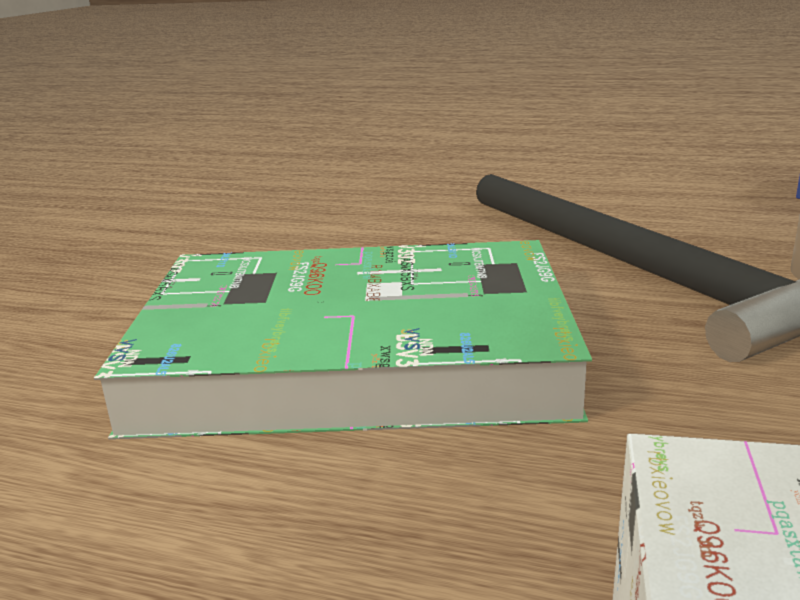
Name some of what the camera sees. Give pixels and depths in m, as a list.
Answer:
- book [349, 343]: 0.357 m

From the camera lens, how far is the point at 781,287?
40.6 centimetres

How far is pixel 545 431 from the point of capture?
1.123ft

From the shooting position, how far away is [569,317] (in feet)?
1.216

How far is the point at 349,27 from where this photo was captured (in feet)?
6.431

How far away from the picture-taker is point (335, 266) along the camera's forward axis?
442 millimetres

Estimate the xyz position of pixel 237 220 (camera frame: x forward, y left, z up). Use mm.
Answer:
(624, 128, 63)

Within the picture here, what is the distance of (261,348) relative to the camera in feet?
1.169

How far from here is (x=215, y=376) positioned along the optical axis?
1.115 feet

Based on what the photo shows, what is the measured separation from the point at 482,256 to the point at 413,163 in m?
0.330

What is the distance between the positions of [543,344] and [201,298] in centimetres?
17.9

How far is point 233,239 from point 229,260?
130mm

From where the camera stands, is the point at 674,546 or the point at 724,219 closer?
the point at 674,546

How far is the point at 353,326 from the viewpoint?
372 mm

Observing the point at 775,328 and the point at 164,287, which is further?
the point at 164,287

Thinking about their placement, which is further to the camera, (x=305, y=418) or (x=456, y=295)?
(x=456, y=295)

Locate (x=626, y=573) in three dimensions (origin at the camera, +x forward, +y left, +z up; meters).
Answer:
(0.199, -0.057, -0.069)

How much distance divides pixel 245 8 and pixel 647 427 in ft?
8.753
